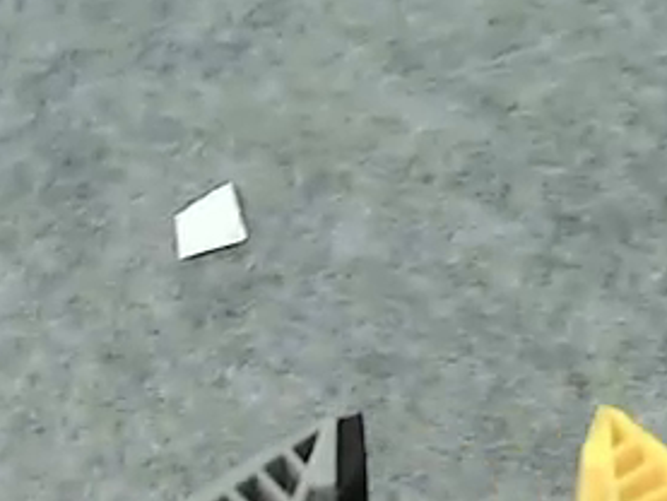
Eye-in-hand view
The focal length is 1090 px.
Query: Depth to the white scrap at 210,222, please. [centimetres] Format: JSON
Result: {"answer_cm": 22.4}
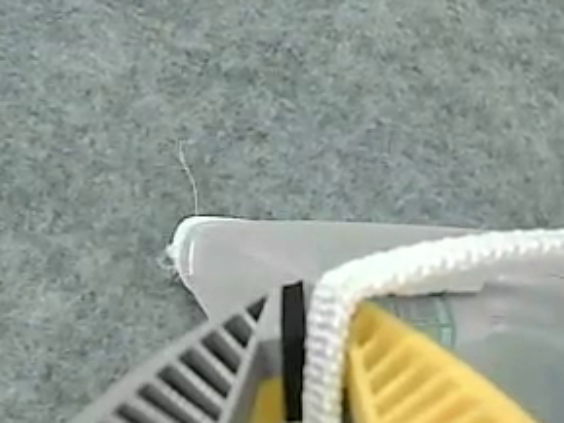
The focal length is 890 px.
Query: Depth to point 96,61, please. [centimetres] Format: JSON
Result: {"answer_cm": 32.5}
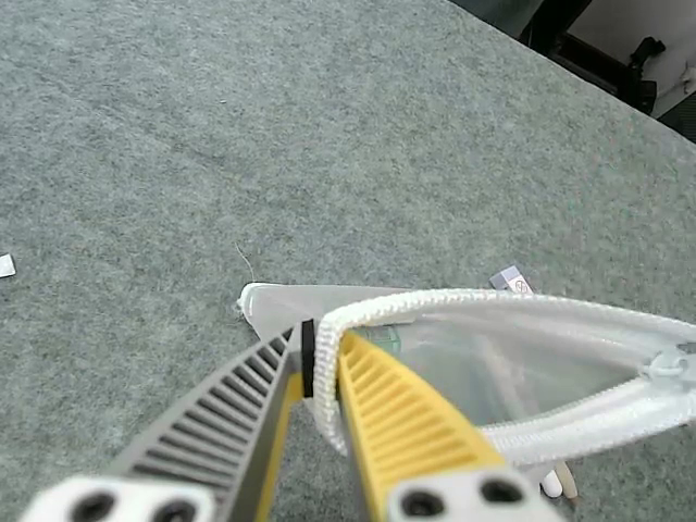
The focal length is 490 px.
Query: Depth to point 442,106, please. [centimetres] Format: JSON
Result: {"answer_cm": 41.0}
